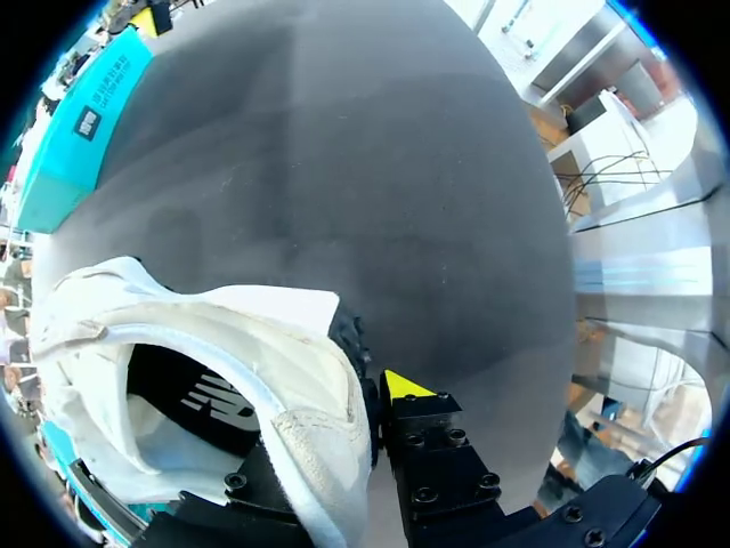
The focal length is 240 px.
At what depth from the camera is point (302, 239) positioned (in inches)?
7.36

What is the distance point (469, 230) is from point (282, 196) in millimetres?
164

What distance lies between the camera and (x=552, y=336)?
0.651ft

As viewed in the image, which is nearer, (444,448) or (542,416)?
(444,448)

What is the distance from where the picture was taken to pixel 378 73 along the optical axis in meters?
0.196

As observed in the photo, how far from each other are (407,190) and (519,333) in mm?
173

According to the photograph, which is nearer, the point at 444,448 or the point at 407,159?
the point at 444,448

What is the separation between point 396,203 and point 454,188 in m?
0.058

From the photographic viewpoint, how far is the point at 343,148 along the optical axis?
19.1 centimetres

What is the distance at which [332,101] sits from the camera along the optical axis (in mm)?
192

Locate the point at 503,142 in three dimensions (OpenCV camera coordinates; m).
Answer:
(0.155, -0.152, 0.202)

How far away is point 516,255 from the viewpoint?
0.198 metres

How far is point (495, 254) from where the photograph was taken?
0.196 m

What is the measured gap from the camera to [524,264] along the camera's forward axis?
19.8cm

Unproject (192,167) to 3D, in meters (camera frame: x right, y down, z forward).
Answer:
(-0.176, -0.116, 0.182)

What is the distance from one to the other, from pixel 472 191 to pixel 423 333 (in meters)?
0.137
